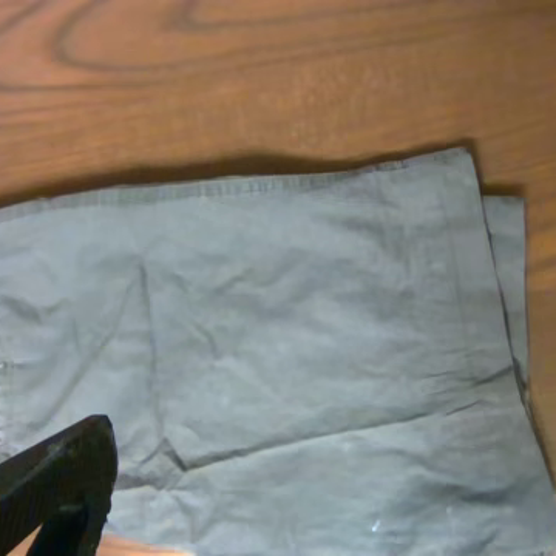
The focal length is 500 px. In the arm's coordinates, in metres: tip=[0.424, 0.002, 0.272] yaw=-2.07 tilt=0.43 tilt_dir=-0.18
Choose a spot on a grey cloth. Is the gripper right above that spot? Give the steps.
Grey cloth: pixel (257, 314)
Where the gripper would land: (399, 316)
Error right in the picture ≈ -0.109 m
Error up in the picture ≈ 0.000 m
Picture right, in the arm's axes = (cos(yaw), sin(yaw)) = (cos(-2.07), sin(-2.07)) = (-0.479, -0.878)
Picture up, in the arm's axes = (-sin(yaw), cos(yaw)) = (0.878, -0.479)
Move = error right × picture right + error up × picture up = -0.109 × (-0.479, -0.878) + 0.000 × (0.878, -0.479) = (0.052, 0.096) m
Target = tip + move = (0.424, 0.002) + (0.052, 0.096) = (0.476, 0.098) m
Distance to move = √(0.052² + 0.096²) = 0.109 m
Lined up (within 0.02 m)? 0.109 ≥ 0.02, so no
